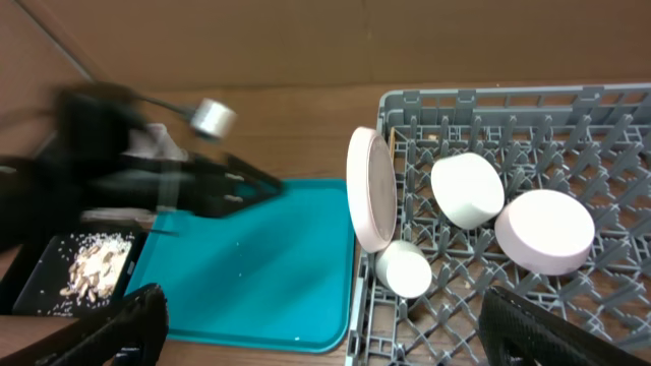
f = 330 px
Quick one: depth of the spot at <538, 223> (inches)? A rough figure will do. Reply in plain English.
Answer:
Seen from the camera, the spot at <538, 223> lies at a depth of 17 in.
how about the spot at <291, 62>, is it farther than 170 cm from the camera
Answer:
nope
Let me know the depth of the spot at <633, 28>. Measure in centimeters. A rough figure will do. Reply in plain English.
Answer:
The depth of the spot at <633, 28> is 57 cm.
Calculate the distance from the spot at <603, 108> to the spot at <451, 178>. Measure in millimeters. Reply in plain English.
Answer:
The straight-line distance between the spot at <603, 108> and the spot at <451, 178> is 308 mm.
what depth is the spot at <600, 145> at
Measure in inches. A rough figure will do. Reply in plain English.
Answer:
From the viewpoint of this photo, the spot at <600, 145> is 22 in away.
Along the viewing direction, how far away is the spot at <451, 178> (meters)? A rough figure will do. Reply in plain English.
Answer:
From the viewpoint of this photo, the spot at <451, 178> is 0.48 m away.
